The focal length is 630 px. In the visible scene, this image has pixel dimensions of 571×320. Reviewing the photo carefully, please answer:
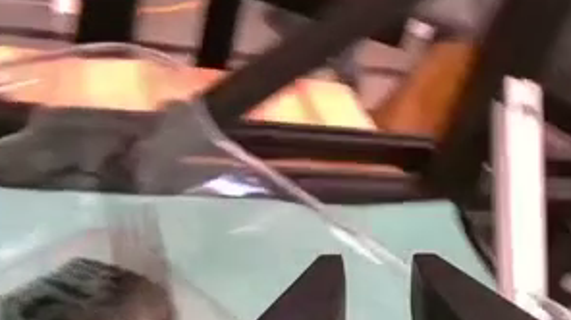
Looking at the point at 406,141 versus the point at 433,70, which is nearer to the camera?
the point at 406,141

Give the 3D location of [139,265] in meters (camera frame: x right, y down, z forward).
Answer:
(-0.074, 0.054, 0.323)

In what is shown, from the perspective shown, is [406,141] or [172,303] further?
[406,141]

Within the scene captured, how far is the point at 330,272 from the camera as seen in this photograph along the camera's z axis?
0.094m

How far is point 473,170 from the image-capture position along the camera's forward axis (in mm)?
418

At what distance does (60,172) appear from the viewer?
358mm

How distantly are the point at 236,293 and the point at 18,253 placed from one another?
0.357 ft

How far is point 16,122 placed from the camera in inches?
14.39

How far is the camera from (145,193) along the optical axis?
0.368 meters

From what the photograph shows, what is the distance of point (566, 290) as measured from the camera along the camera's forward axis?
528mm

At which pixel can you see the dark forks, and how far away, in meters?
[80,307], 0.290 meters

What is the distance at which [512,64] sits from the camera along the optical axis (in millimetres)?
379

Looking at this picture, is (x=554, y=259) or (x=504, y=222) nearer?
(x=504, y=222)

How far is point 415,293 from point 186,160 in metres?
0.288

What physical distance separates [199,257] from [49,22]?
1929 millimetres

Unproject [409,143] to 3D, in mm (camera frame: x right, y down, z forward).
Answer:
(91, -12, 455)

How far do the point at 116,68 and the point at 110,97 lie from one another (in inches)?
1.83

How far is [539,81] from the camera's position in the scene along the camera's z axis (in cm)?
39.4
